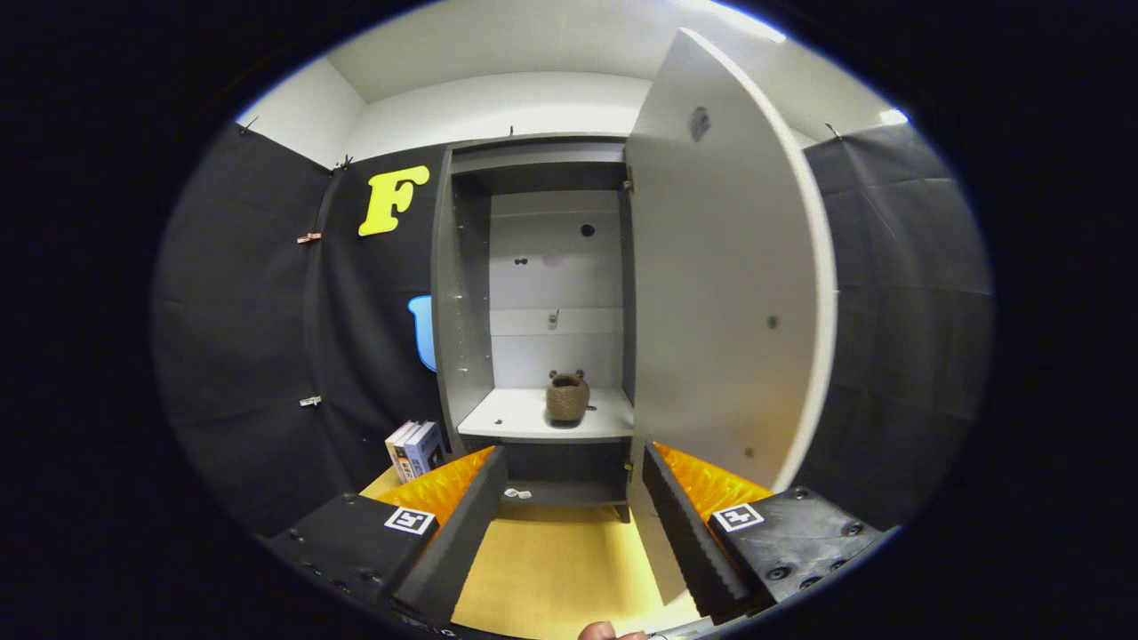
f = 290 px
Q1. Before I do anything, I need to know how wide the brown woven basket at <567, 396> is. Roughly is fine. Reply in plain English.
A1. 82 millimeters, roughly.

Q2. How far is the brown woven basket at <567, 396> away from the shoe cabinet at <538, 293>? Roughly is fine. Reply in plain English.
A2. 341 millimeters

